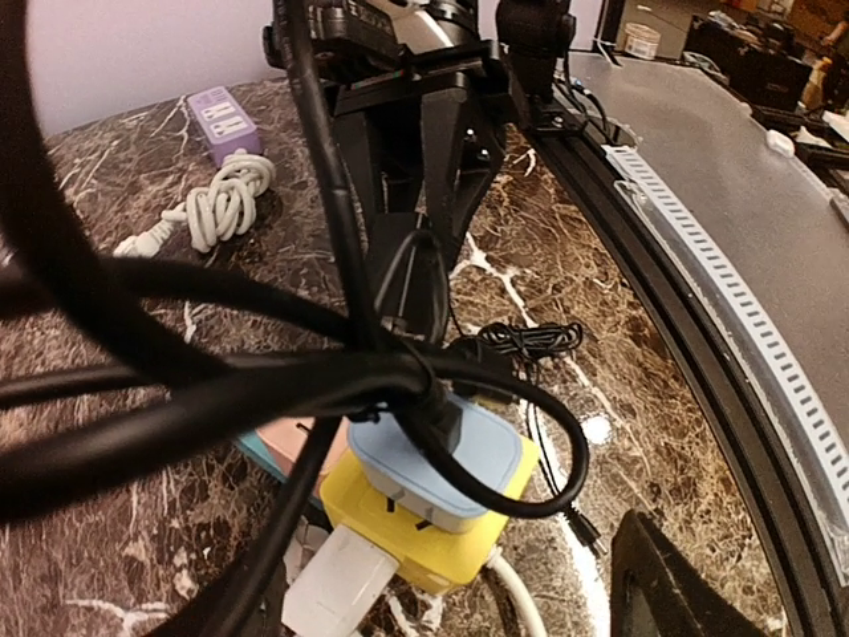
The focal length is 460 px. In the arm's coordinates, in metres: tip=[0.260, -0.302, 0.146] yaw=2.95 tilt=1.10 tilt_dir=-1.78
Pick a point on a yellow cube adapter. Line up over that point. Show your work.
Yellow cube adapter: at (441, 560)
Where the gripper would land: (415, 599)
Gap right in the picture ~ 0.007 m
Gap up in the picture ~ 0.006 m
Picture right, in the arm's axes = (cos(yaw), sin(yaw)) = (cos(2.95), sin(2.95)) = (-0.982, 0.190)
Picture up, in the arm's axes = (-sin(yaw), cos(yaw)) = (-0.190, -0.982)
Move = gap right * picture right + gap up * picture up = 0.007 * (-0.982, 0.190) + 0.006 * (-0.190, -0.982) = (-0.008, -0.005) m
Target = tip + move = (0.260, -0.302) + (-0.008, -0.005) = (0.252, -0.307) m
Distance to move = sqrt((-0.008)**2 + (-0.005)**2) = 0.009 m
Lined up before moving (within 0.02 m)? 0.009 < 0.02, so yes
